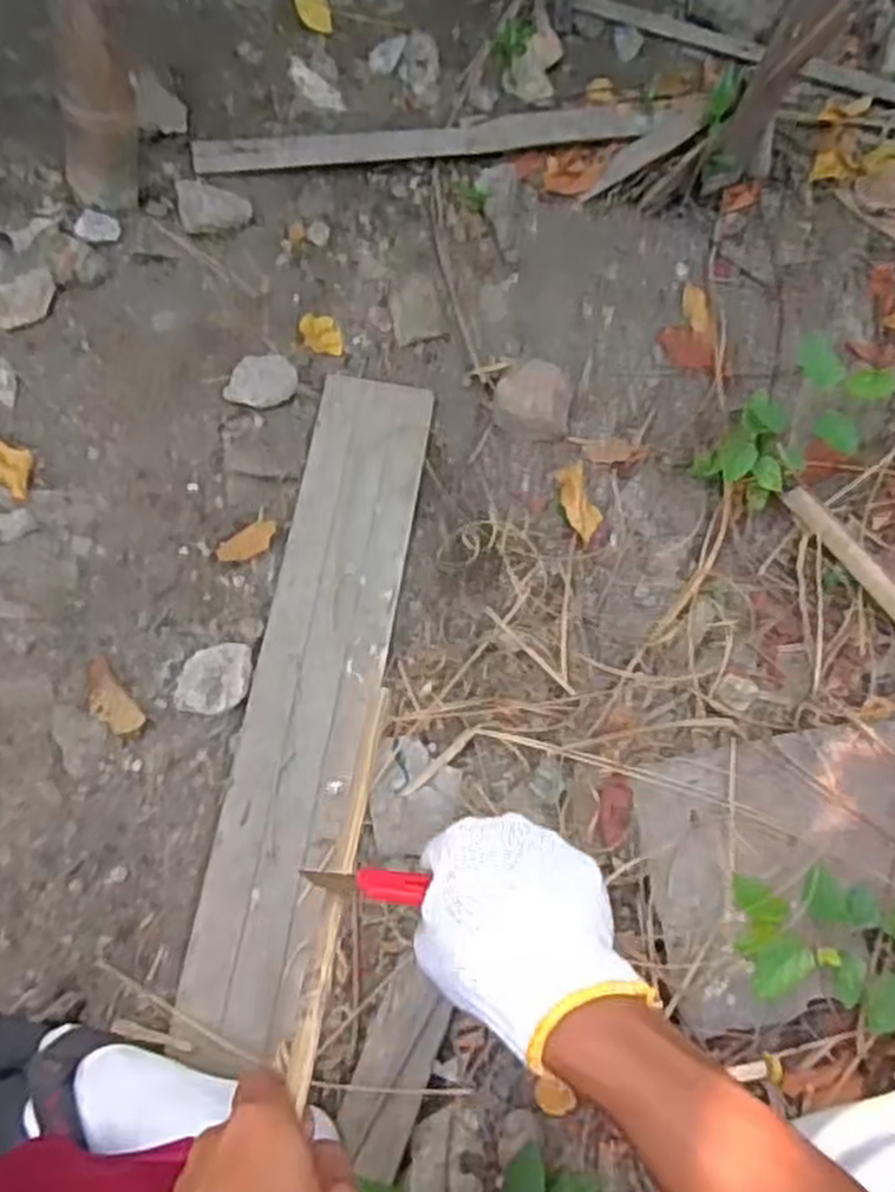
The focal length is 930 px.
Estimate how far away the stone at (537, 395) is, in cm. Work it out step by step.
Edge pixels: (532, 359), (532, 440)
Real span ≈ 8.0 cm
Span in the image = 440 - 359 = 81 px
Depth = focal length · real span / span in the image = 930 · 8.0 / 81 = 91.9 cm
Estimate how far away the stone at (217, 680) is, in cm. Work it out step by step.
Edge pixels: (176, 680), (250, 680)
Real span ≈ 6.3 cm
Span in the image = 250 - 176 = 74 px
Depth = focal length · real span / span in the image = 930 · 6.3 / 74 = 79.2 cm
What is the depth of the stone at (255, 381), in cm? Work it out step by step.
Edge pixels: (224, 386), (298, 385)
Real span ≈ 7.0 cm
Span in the image = √((298 - 224)² + (386 - 385)²) = 74 px
Depth = focal length · real span / span in the image = 930 · 7.0 / 74 = 88.0 cm
